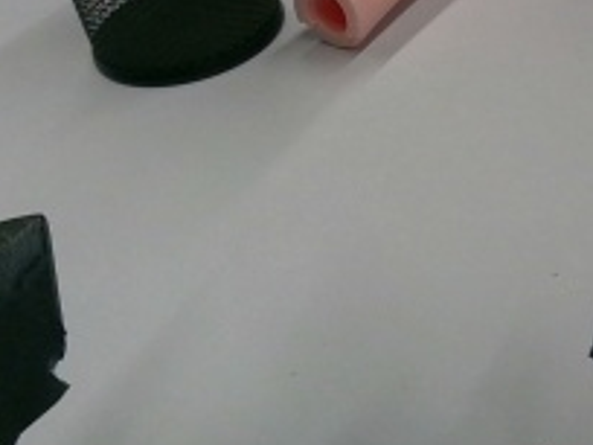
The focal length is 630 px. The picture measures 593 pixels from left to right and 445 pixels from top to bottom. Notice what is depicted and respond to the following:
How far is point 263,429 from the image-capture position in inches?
5.38

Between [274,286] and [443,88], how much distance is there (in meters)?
0.100

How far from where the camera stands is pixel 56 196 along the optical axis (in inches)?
8.34

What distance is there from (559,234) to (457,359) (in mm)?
48

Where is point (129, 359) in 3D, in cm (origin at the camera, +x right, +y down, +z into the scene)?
(-4.2, 3.5, 15.7)

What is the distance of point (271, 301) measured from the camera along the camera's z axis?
0.537 ft

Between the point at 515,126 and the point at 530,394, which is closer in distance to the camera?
the point at 530,394

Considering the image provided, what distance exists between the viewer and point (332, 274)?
16.7 cm

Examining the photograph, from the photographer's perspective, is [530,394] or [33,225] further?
[530,394]

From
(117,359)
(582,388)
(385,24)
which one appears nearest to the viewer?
(582,388)

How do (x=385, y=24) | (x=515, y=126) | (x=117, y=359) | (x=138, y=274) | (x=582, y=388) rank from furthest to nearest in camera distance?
1. (x=385, y=24)
2. (x=515, y=126)
3. (x=138, y=274)
4. (x=117, y=359)
5. (x=582, y=388)

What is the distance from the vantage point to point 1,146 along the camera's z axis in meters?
0.240

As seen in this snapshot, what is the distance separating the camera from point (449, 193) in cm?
18.3

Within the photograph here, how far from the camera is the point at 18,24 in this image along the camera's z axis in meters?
0.319

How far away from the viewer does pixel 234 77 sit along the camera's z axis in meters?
0.248

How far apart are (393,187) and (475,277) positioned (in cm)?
4.1

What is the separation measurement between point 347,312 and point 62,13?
0.797ft

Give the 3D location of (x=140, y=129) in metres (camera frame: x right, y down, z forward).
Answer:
(-0.057, -0.034, 0.233)

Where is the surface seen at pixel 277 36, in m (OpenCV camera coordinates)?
(-0.008, -0.076, 0.267)

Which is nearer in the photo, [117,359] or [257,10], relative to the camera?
[117,359]

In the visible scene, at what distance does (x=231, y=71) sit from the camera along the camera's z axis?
252 millimetres

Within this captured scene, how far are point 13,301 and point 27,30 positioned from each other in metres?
0.267

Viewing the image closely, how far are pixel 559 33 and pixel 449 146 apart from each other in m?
0.076
